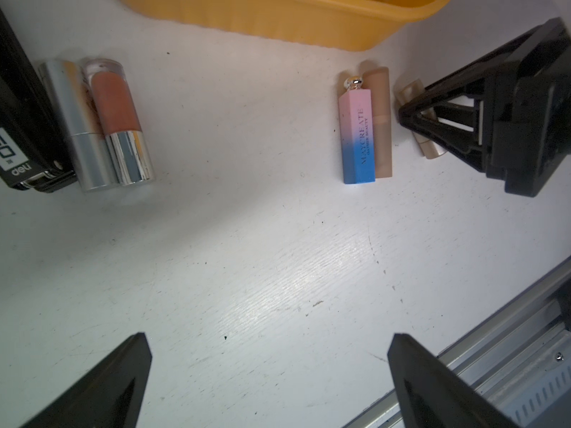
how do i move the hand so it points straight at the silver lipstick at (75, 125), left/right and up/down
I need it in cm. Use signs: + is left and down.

[12.6, -6.5]

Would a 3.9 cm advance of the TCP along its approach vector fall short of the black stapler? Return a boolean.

True

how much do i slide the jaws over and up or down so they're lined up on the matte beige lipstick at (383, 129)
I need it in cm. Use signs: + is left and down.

[-8.7, -5.5]

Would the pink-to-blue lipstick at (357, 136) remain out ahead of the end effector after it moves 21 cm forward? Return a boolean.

False

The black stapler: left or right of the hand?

left

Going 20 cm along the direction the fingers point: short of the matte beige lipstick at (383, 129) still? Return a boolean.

False

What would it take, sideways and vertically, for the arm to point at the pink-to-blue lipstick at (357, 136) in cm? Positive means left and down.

[-6.4, -5.1]

